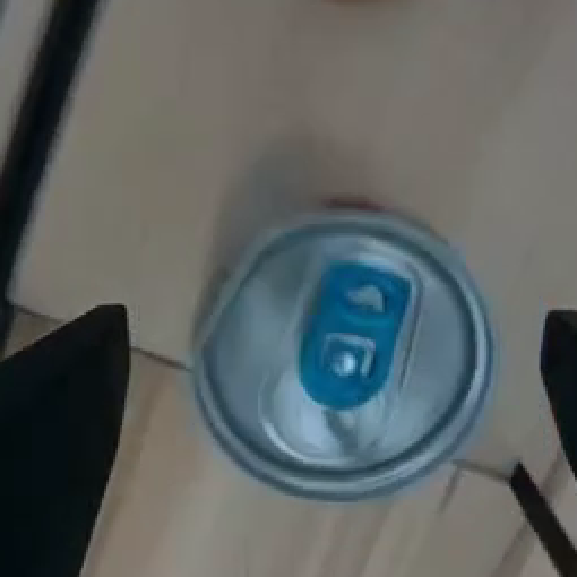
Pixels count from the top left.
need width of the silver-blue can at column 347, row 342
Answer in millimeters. The silver-blue can at column 347, row 342 is roughly 49 millimetres across.
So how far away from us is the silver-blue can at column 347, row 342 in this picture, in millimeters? In this image, the depth of the silver-blue can at column 347, row 342 is roughly 120 millimetres.
